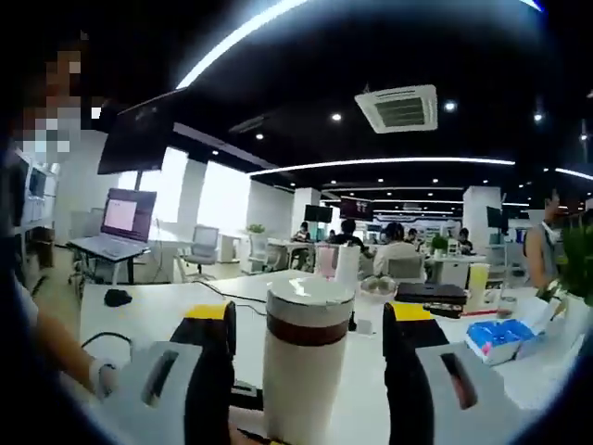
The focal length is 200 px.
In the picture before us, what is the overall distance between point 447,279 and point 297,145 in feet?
12.166

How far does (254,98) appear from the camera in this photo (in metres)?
2.585

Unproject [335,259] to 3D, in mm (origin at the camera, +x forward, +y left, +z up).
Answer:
(1044, -160, -233)

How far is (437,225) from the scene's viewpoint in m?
4.575

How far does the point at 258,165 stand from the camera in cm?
537.8

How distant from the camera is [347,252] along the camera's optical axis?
0.818 m

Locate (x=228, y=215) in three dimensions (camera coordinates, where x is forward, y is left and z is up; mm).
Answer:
(4901, 2069, 21)

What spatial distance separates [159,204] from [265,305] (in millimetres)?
4138

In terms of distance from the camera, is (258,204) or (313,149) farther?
(258,204)

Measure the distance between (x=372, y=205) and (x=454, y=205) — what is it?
130.08 inches

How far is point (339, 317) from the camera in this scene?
0.110 meters

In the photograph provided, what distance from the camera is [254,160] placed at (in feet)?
15.267

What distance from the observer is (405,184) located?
4696 millimetres

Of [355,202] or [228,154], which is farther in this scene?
[228,154]

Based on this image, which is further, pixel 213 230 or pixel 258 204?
pixel 258 204

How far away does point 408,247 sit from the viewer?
184.2 centimetres

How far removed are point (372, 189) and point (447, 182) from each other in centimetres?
217.1

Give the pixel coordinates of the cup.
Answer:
(297, 371)
